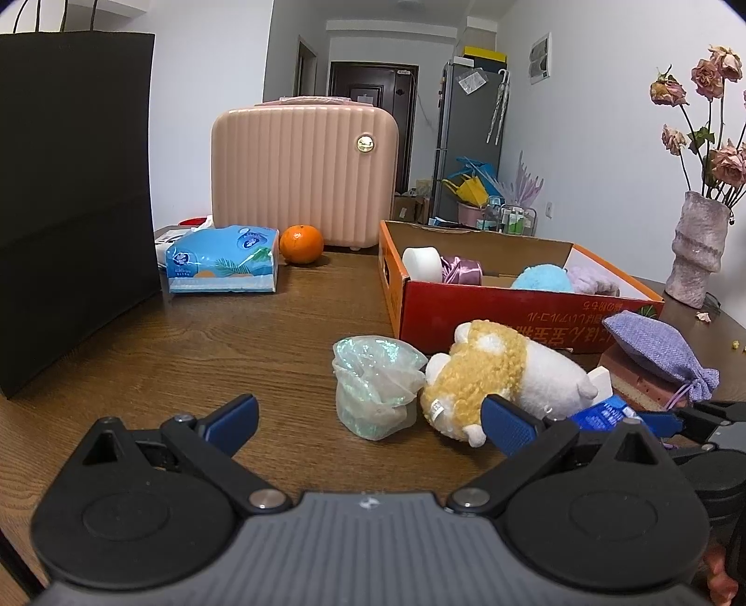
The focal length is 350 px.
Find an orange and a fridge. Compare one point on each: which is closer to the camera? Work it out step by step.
Orange: pixel (301, 243), depth ≈ 47.4 cm
Fridge: pixel (465, 123), depth ≈ 263.4 cm
Compare the depths: 47.4 < 263.4
Answer: orange
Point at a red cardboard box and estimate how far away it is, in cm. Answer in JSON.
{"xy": [425, 312], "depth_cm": 28.8}
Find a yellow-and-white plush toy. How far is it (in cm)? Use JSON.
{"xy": [490, 358], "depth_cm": 21.8}
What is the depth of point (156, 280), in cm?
37.4
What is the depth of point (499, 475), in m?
0.07
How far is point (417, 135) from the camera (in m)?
4.26
